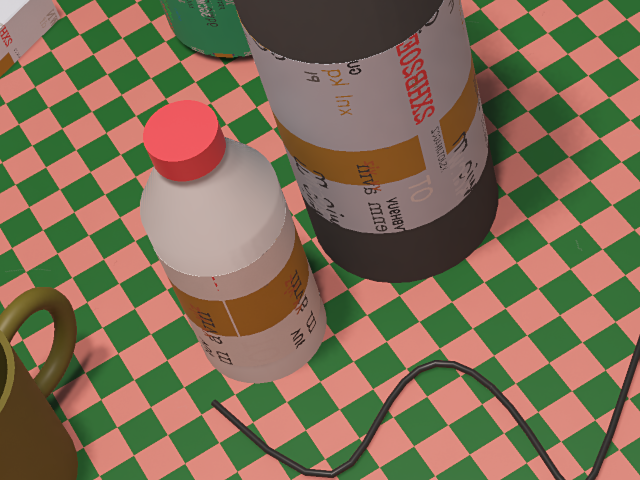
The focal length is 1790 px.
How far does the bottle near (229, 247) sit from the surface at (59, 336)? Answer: 11.6 cm.
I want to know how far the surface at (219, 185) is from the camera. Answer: 70.4 cm.
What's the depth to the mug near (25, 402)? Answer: 73.2 cm.
